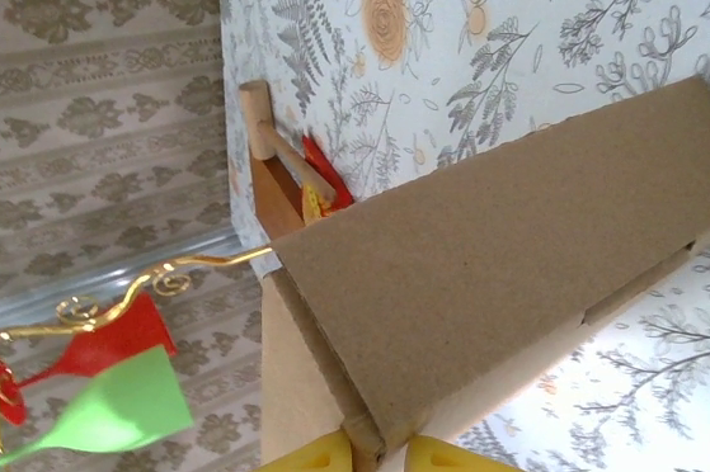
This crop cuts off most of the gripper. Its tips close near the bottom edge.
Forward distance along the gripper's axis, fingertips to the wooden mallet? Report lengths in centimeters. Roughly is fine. 43 centimetres.
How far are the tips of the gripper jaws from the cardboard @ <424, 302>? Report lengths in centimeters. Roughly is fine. 3 centimetres.
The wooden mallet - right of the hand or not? No.
